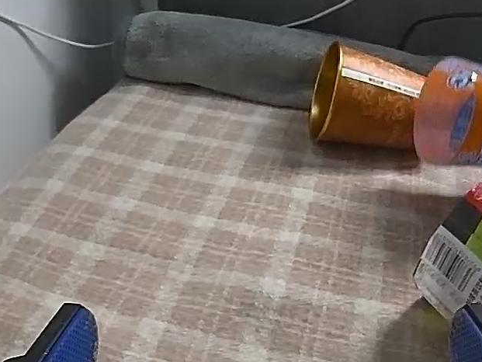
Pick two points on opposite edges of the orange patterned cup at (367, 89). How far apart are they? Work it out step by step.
Physical span ≈ 6.3 cm
Opposite edges: (359, 146), (373, 54)
Span in the image = √((373 - 359)² + (146 - 54)²) = 93 px
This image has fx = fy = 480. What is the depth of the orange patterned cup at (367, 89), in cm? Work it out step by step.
Distance = focal length × physical span / span in the image = 480 × 6.3 / 93 = 32.5 cm
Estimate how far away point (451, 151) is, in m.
0.262
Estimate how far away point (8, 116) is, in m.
0.323
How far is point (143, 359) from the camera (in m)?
0.192
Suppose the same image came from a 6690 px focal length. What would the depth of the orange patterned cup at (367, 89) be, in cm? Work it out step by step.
Distance = focal length × physical span / span in the image = 6690 × 6.3 / 93 = 453.2 cm
